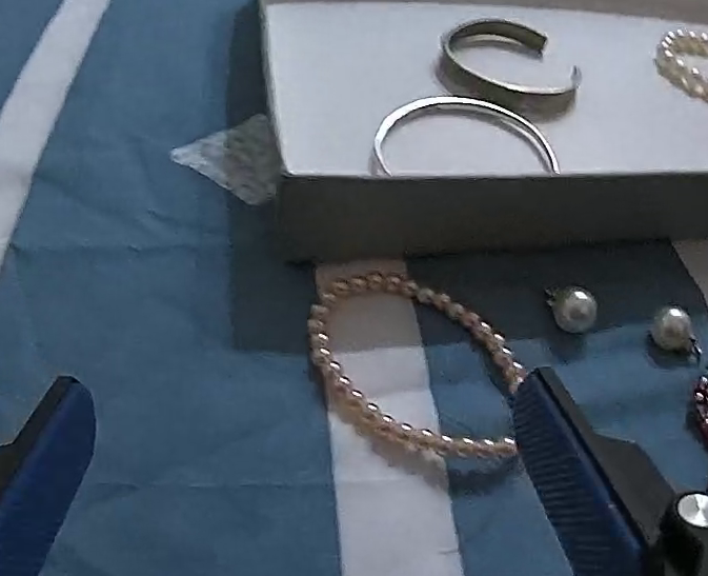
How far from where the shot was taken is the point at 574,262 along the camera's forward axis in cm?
20.3

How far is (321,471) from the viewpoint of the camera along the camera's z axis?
152 mm

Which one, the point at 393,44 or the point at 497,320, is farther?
the point at 393,44

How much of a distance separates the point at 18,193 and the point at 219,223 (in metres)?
0.076

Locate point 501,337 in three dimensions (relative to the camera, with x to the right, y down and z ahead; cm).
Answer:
(4.1, 1.4, 17.7)

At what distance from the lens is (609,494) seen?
8.1 cm

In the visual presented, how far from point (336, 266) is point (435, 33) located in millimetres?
159

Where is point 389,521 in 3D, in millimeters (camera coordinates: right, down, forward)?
(9, 55, 145)

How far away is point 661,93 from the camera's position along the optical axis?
27.9 cm

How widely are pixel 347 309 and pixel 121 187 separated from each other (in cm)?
9.1

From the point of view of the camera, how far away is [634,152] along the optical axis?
245 mm

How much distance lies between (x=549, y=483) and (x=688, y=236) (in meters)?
0.153

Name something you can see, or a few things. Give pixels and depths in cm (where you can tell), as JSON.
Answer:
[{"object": "blue cloth", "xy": [119, 201], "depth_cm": 20.6}, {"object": "pearl strand", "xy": [413, 359]}]

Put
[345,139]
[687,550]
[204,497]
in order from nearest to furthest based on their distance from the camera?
[687,550], [204,497], [345,139]

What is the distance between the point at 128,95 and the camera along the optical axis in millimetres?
247

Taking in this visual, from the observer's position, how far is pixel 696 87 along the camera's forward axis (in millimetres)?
282

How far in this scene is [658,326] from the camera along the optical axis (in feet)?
0.591

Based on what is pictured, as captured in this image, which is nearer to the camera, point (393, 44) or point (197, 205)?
point (197, 205)
